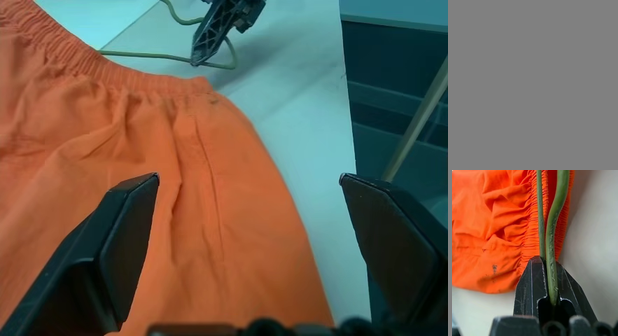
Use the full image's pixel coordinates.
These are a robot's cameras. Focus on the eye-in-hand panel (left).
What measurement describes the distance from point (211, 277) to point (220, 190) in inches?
2.56

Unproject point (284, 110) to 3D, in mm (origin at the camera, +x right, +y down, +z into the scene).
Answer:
(65, -64, 299)

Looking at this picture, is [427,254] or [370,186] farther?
[370,186]

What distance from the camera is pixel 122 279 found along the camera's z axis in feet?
0.226

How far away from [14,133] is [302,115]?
0.259 meters

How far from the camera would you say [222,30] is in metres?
0.290

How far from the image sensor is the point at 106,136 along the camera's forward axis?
0.751 feet

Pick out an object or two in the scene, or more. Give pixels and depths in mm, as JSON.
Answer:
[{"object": "shorts", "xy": [175, 210], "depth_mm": 200}]

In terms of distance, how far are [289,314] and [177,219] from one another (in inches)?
3.62

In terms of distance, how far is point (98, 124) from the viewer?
24.1 cm

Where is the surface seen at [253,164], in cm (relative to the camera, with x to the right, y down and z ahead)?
(2.3, -0.5, 22.4)

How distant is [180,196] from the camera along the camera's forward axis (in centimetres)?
20.8

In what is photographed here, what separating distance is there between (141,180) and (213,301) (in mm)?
103

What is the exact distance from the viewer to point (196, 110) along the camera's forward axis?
0.863 feet

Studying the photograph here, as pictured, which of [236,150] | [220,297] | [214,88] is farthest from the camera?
[214,88]

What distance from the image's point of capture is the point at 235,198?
20.4 centimetres

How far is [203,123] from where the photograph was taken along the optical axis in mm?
248
